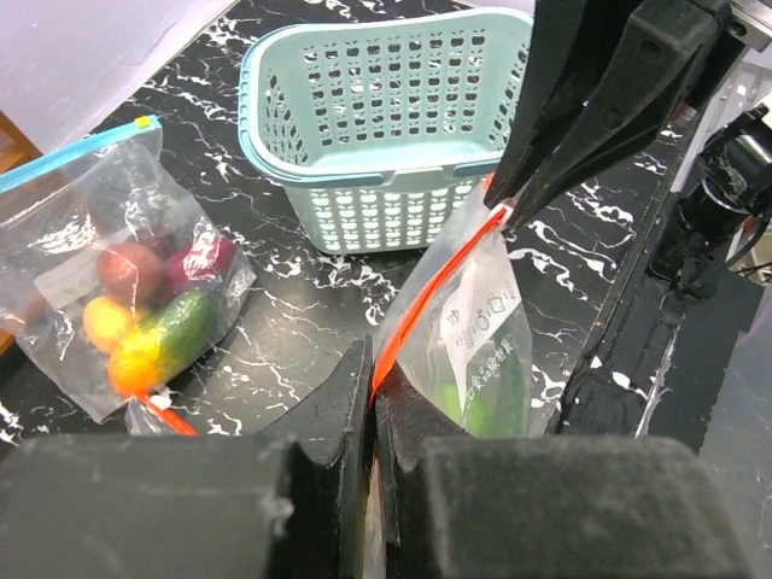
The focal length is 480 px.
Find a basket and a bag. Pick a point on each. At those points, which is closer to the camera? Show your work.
Basket: at (379, 121), depth ≈ 57.3 cm
Bag: at (122, 282), depth ≈ 44.4 cm
Compare the depths: 44.4 < 57.3
Answer: bag
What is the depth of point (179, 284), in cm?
47.5
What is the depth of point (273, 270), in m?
0.543
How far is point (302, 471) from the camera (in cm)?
4.0
